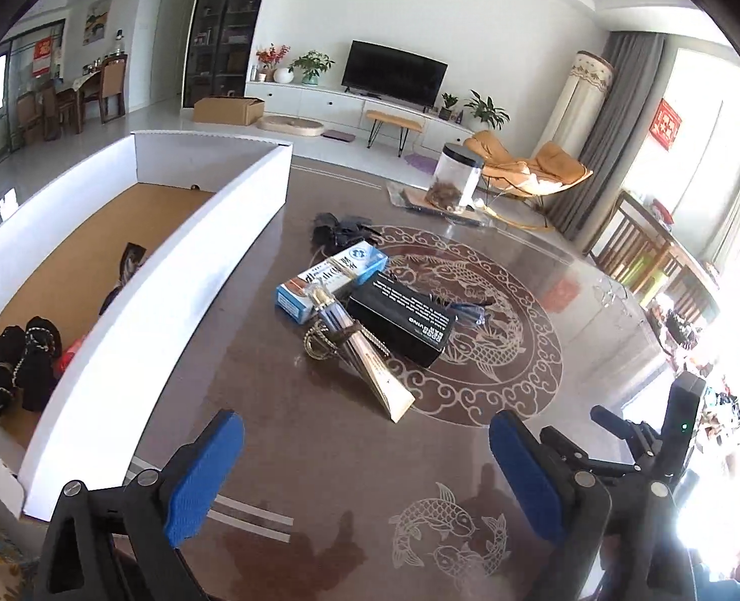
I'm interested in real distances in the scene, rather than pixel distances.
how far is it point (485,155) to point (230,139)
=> 79.2 in
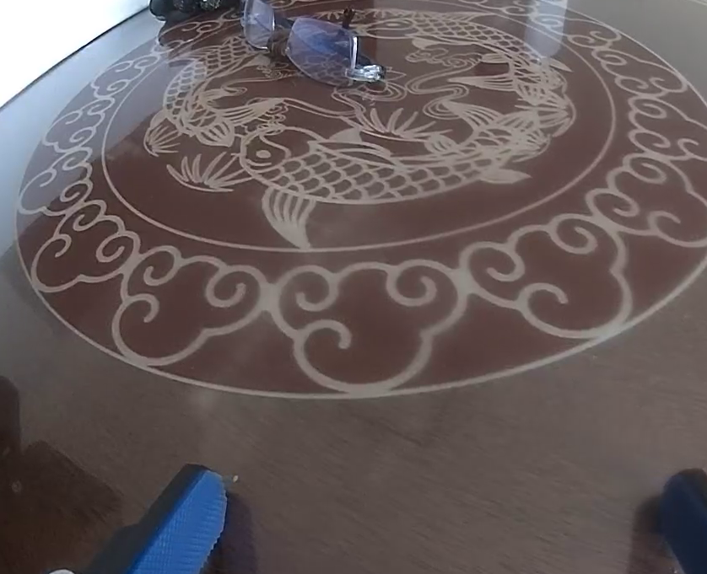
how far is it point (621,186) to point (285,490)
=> 6.0 in
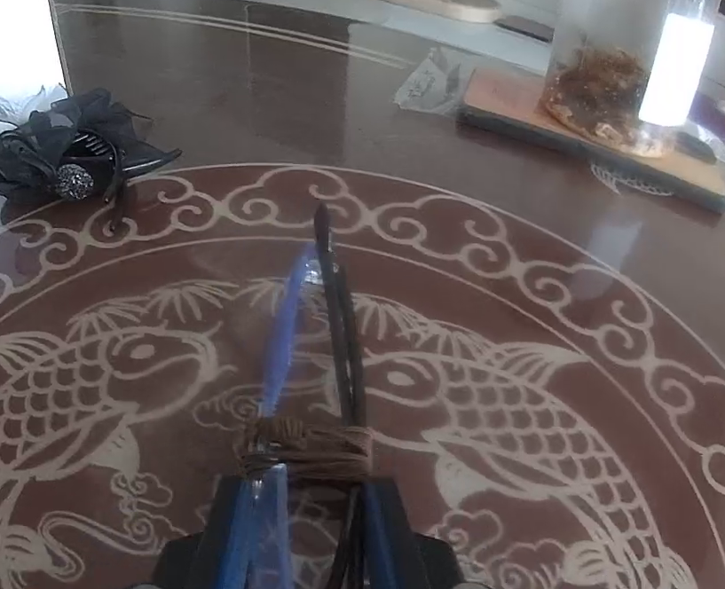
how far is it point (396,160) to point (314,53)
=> 5.9 in
